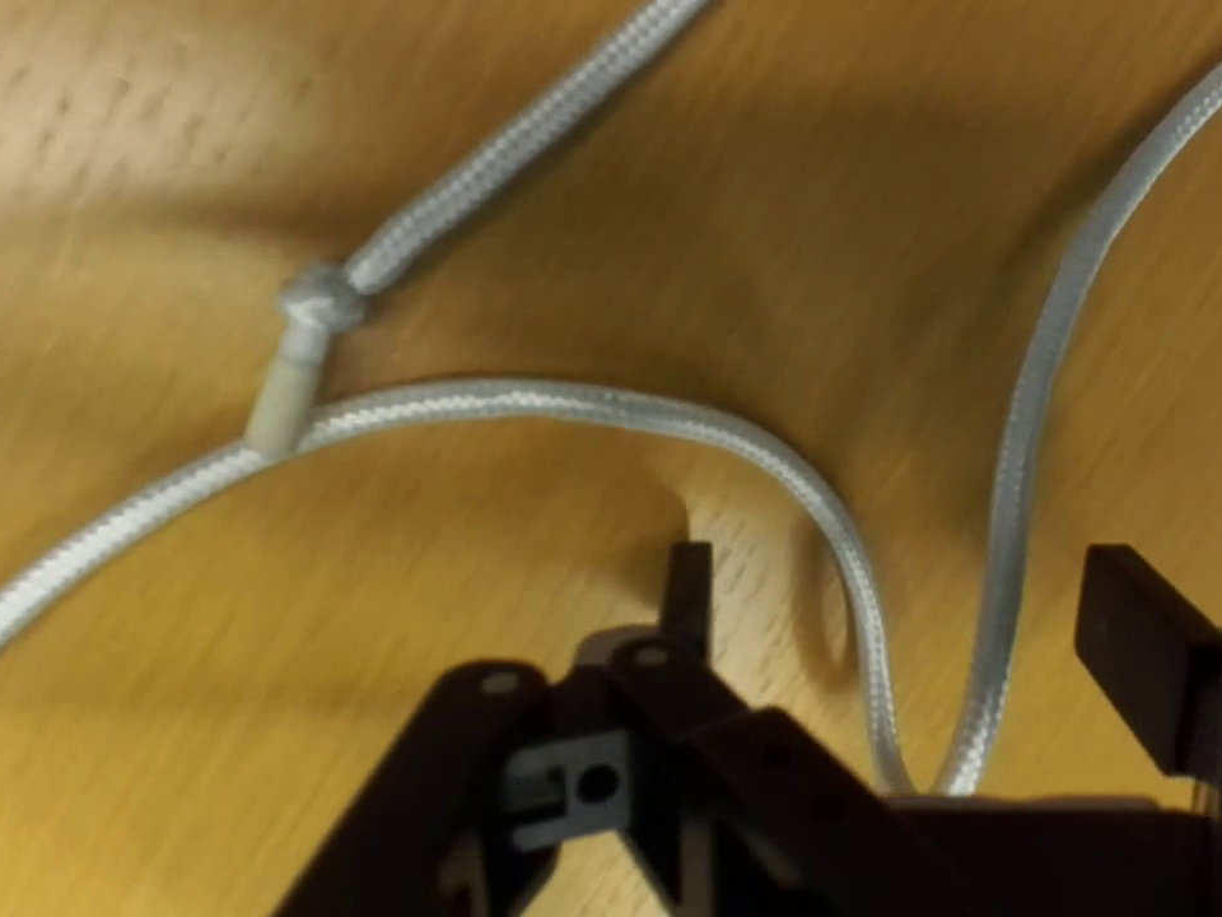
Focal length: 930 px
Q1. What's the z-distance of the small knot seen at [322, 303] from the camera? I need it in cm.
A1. Somewhere near 14.4 cm.

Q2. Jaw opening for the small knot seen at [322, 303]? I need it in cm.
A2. Somewhere near 1.0 cm.

